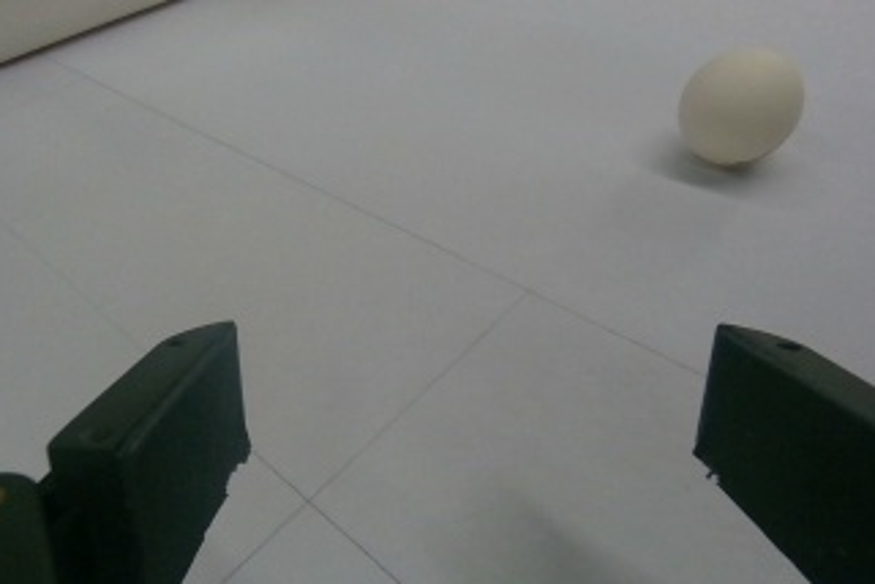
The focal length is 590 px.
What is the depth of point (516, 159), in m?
0.240
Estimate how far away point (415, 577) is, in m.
0.128
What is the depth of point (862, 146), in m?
0.226
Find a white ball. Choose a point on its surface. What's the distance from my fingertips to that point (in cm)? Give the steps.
Where the fingertips would meet: at (462, 361), depth ~ 11.2 cm
White ball: at (740, 110), depth ~ 19.9 cm
Forward = object depth - fingertip depth = 19.9 - 11.2 = 8.7 cm
Right of the fingertips ~ 10.1 cm
Down from the fingertips ~ -8.0 cm
Distance = sqrt(forward**2 + right**2 + down**2) = sqrt(8.7**2 + 10.1**2 + (-8.0)**2) = 15.5 cm
